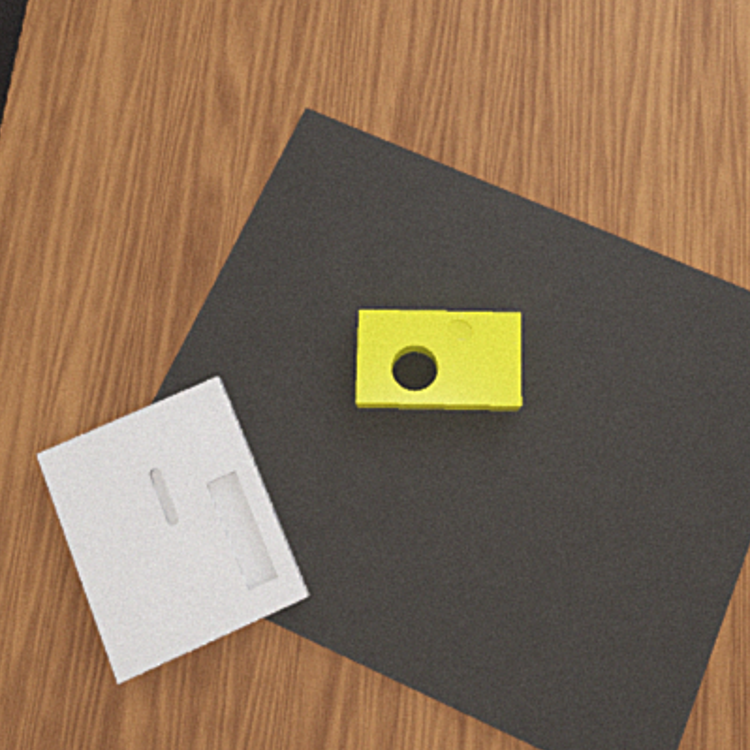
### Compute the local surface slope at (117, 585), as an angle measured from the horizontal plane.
about 0°

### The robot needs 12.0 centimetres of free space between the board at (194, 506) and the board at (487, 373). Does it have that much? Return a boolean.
false

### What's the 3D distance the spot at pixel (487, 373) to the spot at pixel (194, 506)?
about 19.8 centimetres

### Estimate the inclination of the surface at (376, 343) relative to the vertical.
about 90°

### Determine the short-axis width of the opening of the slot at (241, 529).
about 2.0 centimetres

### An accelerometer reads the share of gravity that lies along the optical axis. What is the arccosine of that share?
about 12°

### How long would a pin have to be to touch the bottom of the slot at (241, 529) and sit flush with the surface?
about 0.5 centimetres

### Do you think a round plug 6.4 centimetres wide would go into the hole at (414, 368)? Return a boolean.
false

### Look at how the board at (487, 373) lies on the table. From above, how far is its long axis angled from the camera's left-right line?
about 2°

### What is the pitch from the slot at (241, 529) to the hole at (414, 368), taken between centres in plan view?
about 14.5 centimetres

